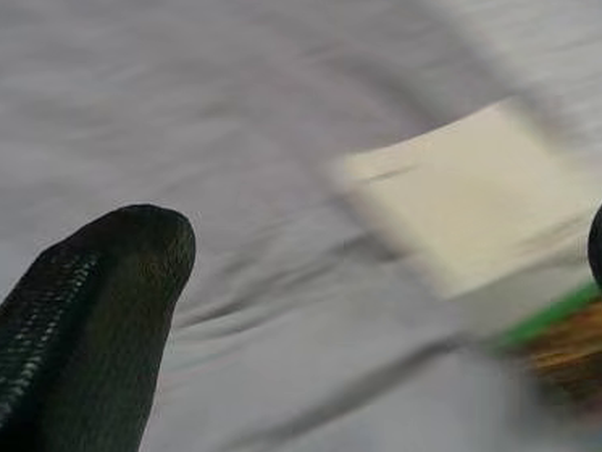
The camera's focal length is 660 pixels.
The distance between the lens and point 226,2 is 834 mm.
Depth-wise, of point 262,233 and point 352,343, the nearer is point 352,343.
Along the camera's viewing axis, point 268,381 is 391 mm out.
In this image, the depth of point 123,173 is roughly 585 mm.
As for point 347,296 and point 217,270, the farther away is point 217,270.
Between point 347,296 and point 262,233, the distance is 125 mm.
